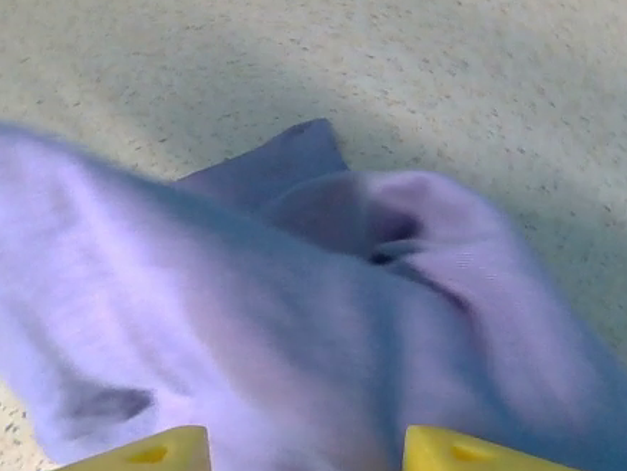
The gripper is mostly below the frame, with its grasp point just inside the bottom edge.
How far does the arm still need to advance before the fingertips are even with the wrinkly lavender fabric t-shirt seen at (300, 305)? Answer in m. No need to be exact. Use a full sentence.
The axial distance from the jaws to the wrinkly lavender fabric t-shirt seen at (300, 305) is 0.02 metres.
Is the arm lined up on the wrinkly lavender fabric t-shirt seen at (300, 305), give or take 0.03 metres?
Yes
